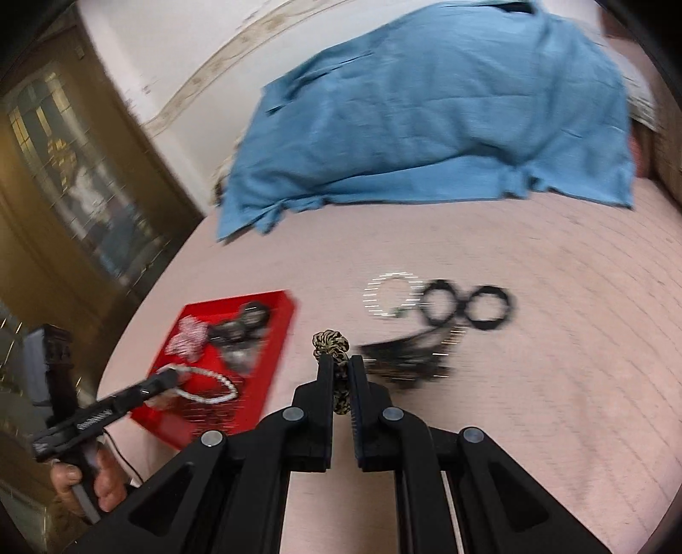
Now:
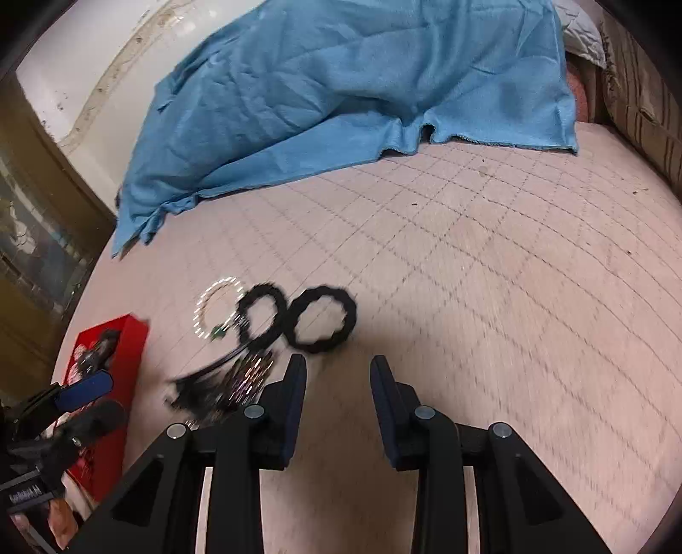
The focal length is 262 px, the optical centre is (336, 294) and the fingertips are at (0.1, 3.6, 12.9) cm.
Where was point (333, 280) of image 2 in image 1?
[490, 282]
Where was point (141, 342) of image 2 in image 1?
[291, 318]
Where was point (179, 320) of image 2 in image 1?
[340, 302]
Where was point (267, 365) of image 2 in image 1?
[458, 336]
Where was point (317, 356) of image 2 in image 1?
[488, 332]
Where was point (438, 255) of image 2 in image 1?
[552, 274]
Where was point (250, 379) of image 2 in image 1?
[446, 346]
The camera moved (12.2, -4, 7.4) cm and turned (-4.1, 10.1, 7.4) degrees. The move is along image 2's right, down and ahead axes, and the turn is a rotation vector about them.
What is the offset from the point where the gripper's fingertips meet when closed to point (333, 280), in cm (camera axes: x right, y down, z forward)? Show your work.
Same point in image 1: (490, 282)
Lens distortion: too large to triangulate
Depth ≈ 20.6 cm
Right of the camera = (x − centre x) × depth / focal length = (333 − 336) × 20.6 / 262 = -0.2 cm
Down from the camera = (y − centre y) × depth / focal length = (280 − 294) × 20.6 / 262 = -1.1 cm
From the fingertips = (right, down, depth) − fingertips = (-0.2, -1.1, 20.6) − (0.1, 3.6, 12.9) = (-0.3, -4.7, 7.7) cm
If I closed now, would that point be between the fingertips? no
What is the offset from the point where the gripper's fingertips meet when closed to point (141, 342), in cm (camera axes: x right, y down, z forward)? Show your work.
Same point in image 1: (291, 318)
Lens distortion: too large to triangulate
Depth ≈ 24.9 cm
Right of the camera ≈ -23.8 cm
Down from the camera ≈ 5.9 cm
From the fingertips = (right, down, depth) − fingertips = (-23.8, 5.9, 24.9) − (0.1, 3.6, 12.9) = (-23.9, 2.3, 12.0) cm
If I closed now, would that point be between the fingertips? no
